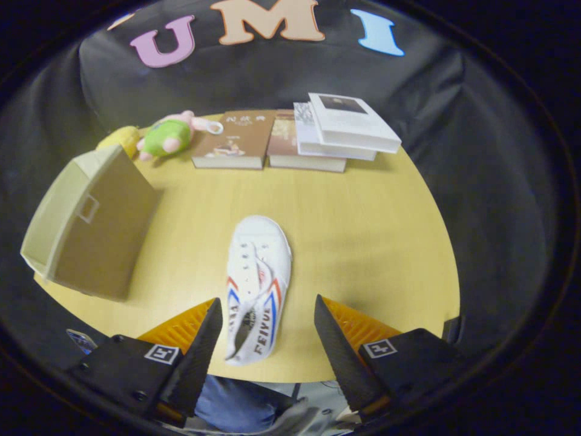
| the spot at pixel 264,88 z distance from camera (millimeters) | 633 |
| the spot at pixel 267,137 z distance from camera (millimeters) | 442 |
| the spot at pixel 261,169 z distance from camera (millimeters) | 425 |
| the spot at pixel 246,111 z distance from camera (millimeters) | 551 |
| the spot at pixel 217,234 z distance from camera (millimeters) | 333 |
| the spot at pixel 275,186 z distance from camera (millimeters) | 401 |
